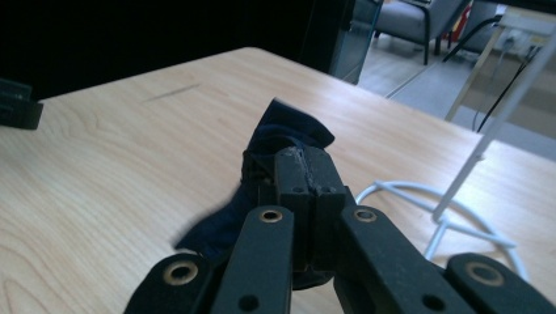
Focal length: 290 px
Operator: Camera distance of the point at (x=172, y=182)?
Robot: Depth: 25.0 centimeters.
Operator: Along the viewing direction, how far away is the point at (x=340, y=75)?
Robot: Close to 170.0 centimeters.
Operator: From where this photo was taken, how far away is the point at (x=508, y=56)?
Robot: The point at (x=508, y=56) sits about 113.0 centimeters away.
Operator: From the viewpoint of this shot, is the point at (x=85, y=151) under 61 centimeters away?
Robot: Yes.
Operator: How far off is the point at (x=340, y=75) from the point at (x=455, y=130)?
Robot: Approximately 138.4 centimeters.
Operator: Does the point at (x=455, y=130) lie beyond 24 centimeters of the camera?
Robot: Yes.
